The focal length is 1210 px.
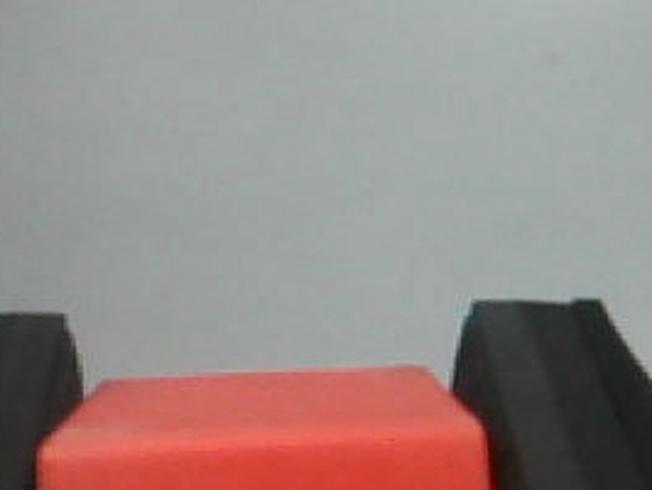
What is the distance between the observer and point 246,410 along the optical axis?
0.12 meters

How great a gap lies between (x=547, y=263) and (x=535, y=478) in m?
1.12

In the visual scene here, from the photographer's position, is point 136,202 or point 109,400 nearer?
point 109,400

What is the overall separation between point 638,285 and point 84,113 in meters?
0.58

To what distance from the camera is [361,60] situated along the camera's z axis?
1301 millimetres

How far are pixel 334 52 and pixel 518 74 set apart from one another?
0.653 ft

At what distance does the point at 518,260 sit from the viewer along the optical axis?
3.970 ft

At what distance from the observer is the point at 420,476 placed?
11.1cm

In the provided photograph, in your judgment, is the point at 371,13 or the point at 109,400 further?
the point at 371,13

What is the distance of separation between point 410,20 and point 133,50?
30.8 centimetres

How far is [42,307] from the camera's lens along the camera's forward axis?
1.17 metres

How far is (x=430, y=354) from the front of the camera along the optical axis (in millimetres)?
1167

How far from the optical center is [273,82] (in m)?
1.28

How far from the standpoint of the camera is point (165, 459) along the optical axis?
0.356ft

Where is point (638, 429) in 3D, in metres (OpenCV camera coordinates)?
(0.026, 0.015, 0.108)

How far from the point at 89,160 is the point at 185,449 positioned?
1.16 m

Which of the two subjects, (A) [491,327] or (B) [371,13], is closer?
(A) [491,327]

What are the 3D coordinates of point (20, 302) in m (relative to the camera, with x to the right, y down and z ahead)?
(-0.295, 0.056, 1.174)

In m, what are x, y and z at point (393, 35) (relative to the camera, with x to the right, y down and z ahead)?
(0.074, -0.229, 1.314)

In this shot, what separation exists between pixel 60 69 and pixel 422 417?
122.1 centimetres

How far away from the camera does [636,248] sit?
1219 mm
